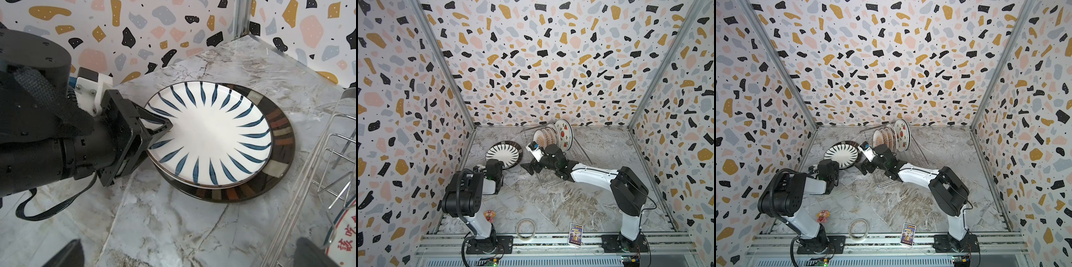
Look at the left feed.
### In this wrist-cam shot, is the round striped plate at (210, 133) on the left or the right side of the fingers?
Right

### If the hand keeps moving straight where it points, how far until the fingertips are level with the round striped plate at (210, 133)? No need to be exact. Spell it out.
Twenty-three centimetres

